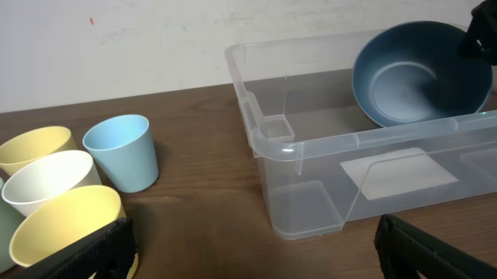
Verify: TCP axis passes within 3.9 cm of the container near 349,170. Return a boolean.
False
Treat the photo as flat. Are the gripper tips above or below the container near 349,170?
The gripper tips appear below the container near 349,170 in the photo.
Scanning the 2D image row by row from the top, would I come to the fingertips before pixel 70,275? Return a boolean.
True.
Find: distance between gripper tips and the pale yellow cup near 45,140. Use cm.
About 35 cm from the pale yellow cup near 45,140.
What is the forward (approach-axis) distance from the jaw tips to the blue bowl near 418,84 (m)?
About 0.30 m along the axis.
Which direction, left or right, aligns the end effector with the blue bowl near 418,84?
The answer is right.
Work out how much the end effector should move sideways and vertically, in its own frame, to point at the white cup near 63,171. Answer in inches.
The in-plane displacement from the gripper axis to the white cup near 63,171 amounts to 8 in to the left and 3 in down.
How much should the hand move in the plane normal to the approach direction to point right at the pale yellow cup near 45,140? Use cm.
To line the gripper up with the pale yellow cup near 45,140 in its own frame, it should move 26 cm to the left and 7 cm down.
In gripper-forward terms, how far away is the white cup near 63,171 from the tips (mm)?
Still 167 mm.
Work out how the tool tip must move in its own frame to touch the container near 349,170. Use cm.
The fingertips will meet the container near 349,170 after a gripper-frame move of 8 cm to the right, 4 cm down and 11 cm forward.
